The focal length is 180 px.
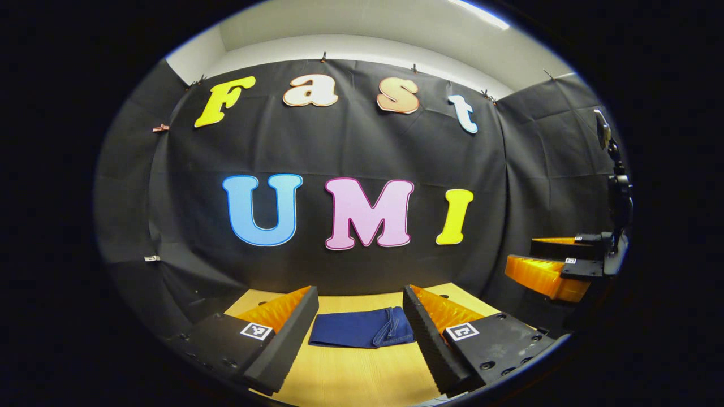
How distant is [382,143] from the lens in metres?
0.63

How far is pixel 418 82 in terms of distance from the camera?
0.63 meters

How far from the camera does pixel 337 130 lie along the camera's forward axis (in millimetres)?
591

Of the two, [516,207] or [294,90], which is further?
[516,207]

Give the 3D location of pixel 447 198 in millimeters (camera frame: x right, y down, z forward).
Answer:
(359, -43, 751)

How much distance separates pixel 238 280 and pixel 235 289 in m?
0.07

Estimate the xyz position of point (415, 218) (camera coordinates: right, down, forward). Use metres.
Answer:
(0.204, 0.053, 0.740)

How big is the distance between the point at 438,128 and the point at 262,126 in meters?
0.71

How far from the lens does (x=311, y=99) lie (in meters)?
0.55

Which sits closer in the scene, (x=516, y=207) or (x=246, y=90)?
(x=246, y=90)

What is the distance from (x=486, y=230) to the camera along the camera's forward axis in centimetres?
82.4

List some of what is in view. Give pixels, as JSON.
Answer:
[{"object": "jeans", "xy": [362, 329]}, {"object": "table", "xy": [350, 373]}]

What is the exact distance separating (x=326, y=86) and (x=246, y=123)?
34.7cm

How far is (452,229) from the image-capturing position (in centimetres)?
78.6

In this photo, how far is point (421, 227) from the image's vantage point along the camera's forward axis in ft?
2.47

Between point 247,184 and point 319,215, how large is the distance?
307 mm

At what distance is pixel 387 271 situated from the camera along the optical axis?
76.6 centimetres
